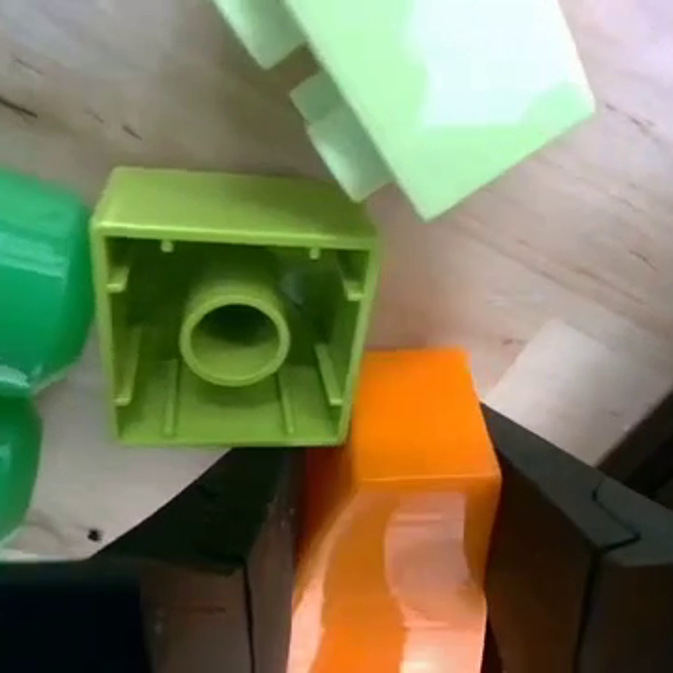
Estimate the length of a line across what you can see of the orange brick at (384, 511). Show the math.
Actual size ~ 2.7 cm
Edge pixels: (307, 504), (493, 521)
Size in the image = sqrt((493 - 307)**2 + (521 - 504)**2) = 187 px
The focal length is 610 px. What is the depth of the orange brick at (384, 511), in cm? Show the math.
Distance = focal length * actual size / size in the image = 610 * 2.7 / 187 = 8.8 cm
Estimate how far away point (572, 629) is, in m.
0.064
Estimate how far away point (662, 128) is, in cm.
9.3
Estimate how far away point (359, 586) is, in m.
0.090
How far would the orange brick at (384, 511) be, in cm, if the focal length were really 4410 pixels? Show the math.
Distance = focal length * actual size / size in the image = 4410 * 2.7 / 187 = 63.7 cm
